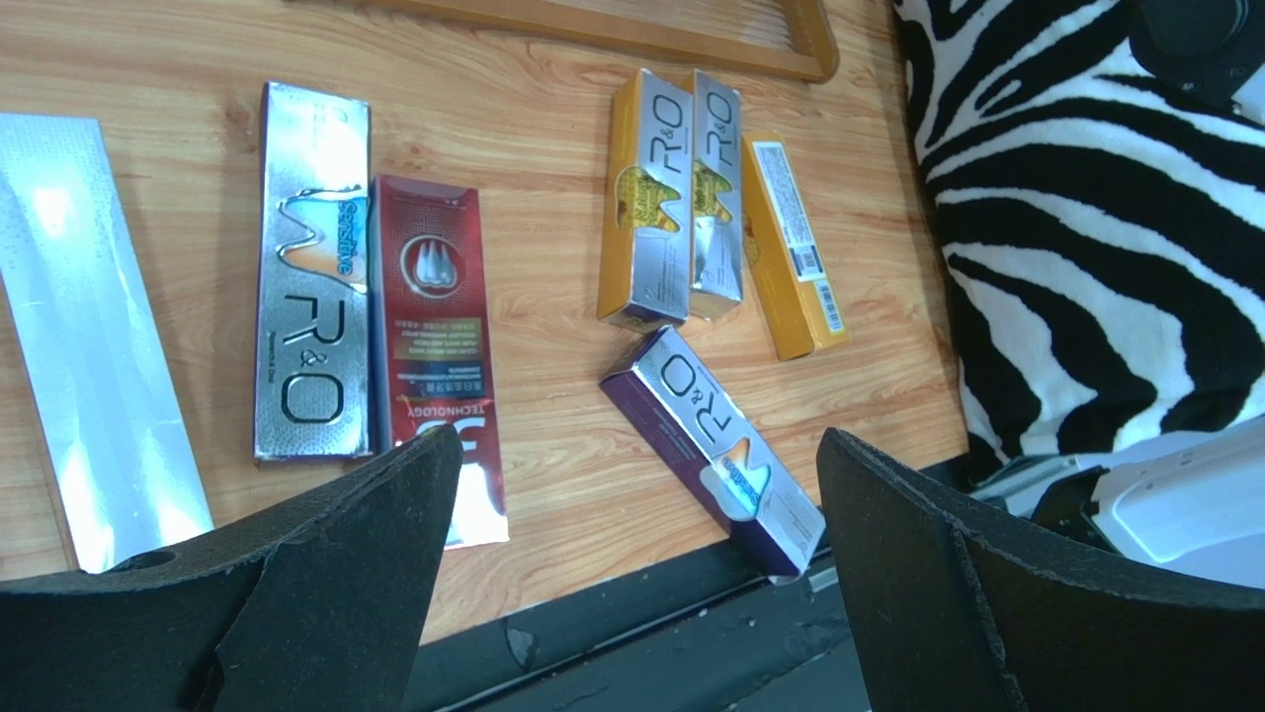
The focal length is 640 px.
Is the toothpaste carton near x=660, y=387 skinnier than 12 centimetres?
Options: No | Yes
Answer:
Yes
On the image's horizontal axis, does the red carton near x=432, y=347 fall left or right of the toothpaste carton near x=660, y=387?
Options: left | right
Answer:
left
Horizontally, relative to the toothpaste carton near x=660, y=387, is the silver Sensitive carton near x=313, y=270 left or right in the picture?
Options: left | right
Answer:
left
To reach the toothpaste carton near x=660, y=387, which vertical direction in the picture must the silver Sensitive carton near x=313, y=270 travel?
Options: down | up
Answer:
down
